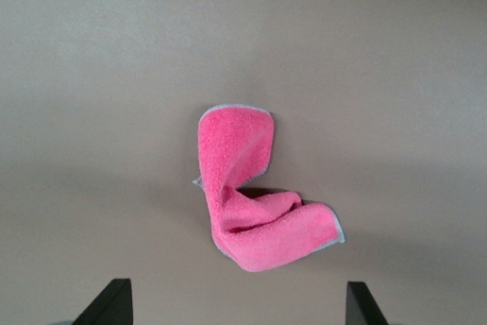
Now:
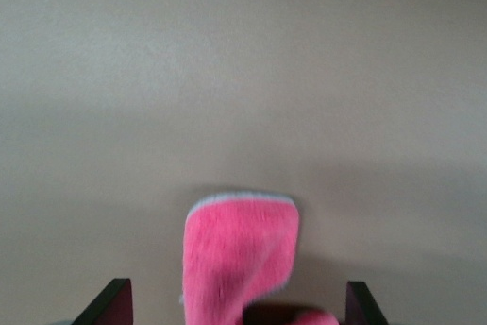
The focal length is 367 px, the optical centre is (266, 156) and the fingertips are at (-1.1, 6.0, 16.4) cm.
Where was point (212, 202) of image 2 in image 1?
[217, 108]
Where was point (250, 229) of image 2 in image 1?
[242, 123]
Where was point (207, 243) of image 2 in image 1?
[214, 132]
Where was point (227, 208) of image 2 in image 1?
[227, 111]
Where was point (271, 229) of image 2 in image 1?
[255, 125]
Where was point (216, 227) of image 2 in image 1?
[220, 122]
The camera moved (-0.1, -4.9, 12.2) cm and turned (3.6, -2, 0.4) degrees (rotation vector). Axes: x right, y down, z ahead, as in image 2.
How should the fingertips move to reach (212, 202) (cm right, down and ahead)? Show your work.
Same point in image 1: (217, 108)
Lens distortion: small
Corrected for the turn = (217, 108) rotated by (-3.6, 2, -0.4) degrees = (230, 132)
Disparity in y = 132 − 202 = -70 px
Pixels from centre = 132 − 156 = -24 px
Depth = (focal length × move down − pixels from centre × move ahead) / disparity = (367 × (-4.9) − (-24) × 12.2) / (-70) = (-1798.3 − (-292.8)) / (-70) = -1505.5 / (-70) = 21.5 cm
Right of the camera = (x − centre x) × depth / focal length = (212 − 266) × 21.5 / 367 = -3.2 cm
Down from the camera = (y − centre y) × depth / focal length = (202 − 156) × 21.5 / 367 = 2.7 cm
Offset = (right, down, depth) − fingertips = (-3.2, 2.7, 21.5) − (-1.1, 6.0, 16.4) = (-2.1, -3.3, 5.1) cm
Between the fingers? no
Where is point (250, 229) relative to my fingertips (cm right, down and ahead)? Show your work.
Same point in image 1: (242, 123)
Lens distortion: small
Corrected for the turn = (242, 123) rotated by (-3.6, 2, -0.4) degrees = (255, 146)
Disparity in y = 146 − 229 = -83 px
Pixels from centre = 146 − 156 = -10 px
Depth = (focal length × move down − pixels from centre × move ahead) / disparity = (367 × (-4.9) − (-10) × 12.2) / (-83) = (-1798.3 − (-122)) / (-83) = -1676.3 / (-83) = 20.2 cm
Right of the camera = (x − centre x) × depth / focal length = (250 − 266) × 20.2 / 367 = -0.9 cm
Down from the camera = (y − centre y) × depth / focal length = (229 − 156) × 20.2 / 367 = 4.0 cm
Offset = (right, down, depth) − fingertips = (-0.9, 4.0, 20.2) − (-1.1, 6.0, 16.4) = (0.2, -2.0, 3.8) cm
Between the fingers? no
